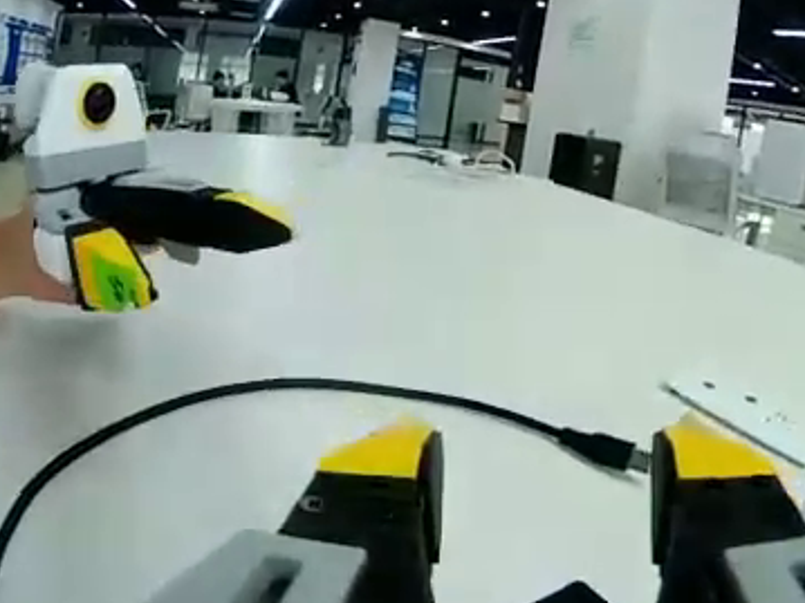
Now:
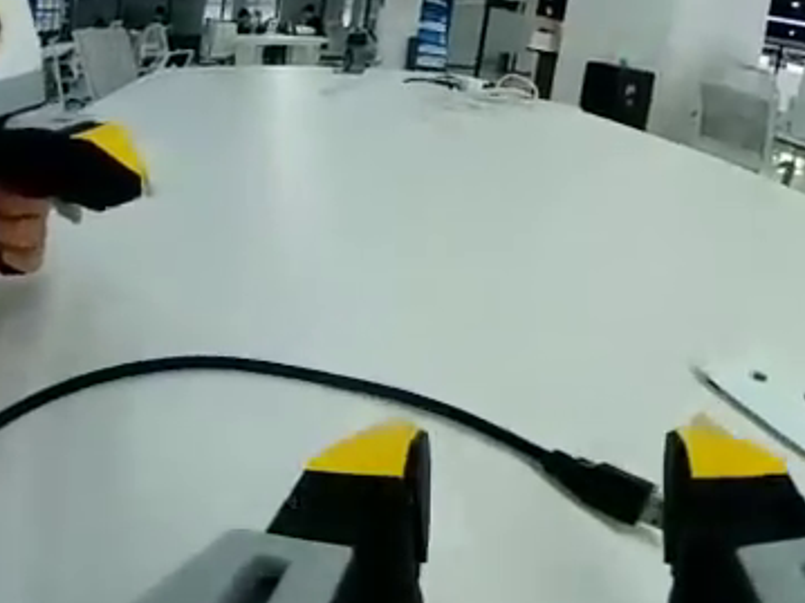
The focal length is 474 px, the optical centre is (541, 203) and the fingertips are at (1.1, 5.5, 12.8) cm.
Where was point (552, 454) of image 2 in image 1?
[560, 430]
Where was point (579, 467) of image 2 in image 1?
[581, 433]
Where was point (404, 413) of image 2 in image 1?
[421, 409]
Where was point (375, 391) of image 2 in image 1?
[399, 393]
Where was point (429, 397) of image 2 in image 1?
[447, 395]
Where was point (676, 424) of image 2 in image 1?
[662, 425]
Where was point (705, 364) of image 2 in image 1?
[671, 378]
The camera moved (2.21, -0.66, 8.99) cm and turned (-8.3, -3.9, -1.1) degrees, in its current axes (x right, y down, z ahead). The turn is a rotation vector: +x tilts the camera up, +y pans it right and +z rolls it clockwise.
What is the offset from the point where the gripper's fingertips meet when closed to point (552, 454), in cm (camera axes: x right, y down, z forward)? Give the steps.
Same point in image 1: (560, 430)
Lens distortion: large, but it mostly cancels out here
Corrected for the turn = (560, 430) rotated by (8.3, 3.9, 1.1) degrees = (587, 352)
Shift in y = 352 − 454 = -102 px
Pixels from centre = 352 − 203 = 149 px
Depth = (focal length × move down − pixels from centre × move ahead) ÷ shift = (474 × (-0.66) − 149 × 8.99) ÷ (-102) = (-312.84 − 1339.51) ÷ (-102) = -1652.35 ÷ (-102) = 16.2 cm
Right of the camera ≈ 0.4 cm
Down from the camera ≈ 9.6 cm
Offset = (right, down, depth) − fingertips = (0.4, 9.6, 16.2) − (1.1, 5.5, 12.8) = (-0.7, 4.1, 3.4) cm
Would the fingertips close on that exact spot? no
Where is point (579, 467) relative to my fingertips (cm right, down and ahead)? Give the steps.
Same point in image 1: (581, 433)
Lens distortion: large, but it mostly cancels out here
Corrected for the turn = (581, 433) rotated by (8.3, 3.9, 1.1) degrees = (607, 356)
Shift in y = 356 − 467 = -111 px
Pixels from centre = 356 − 203 = 153 px
Depth = (focal length × move down − pixels from centre × move ahead) ÷ shift = (474 × (-0.66) − 153 × 8.99) ÷ (-111) = (-312.84 − 1375.47) ÷ (-111) = -1688.31 ÷ (-111) = 15.2 cm
Right of the camera ≈ 1.4 cm
Down from the camera ≈ 9.6 cm
Offset = (right, down, depth) − fingertips = (1.4, 9.6, 15.2) − (1.1, 5.5, 12.8) = (0.3, 4.1, 2.4) cm
Would the fingertips close on that exact spot? no
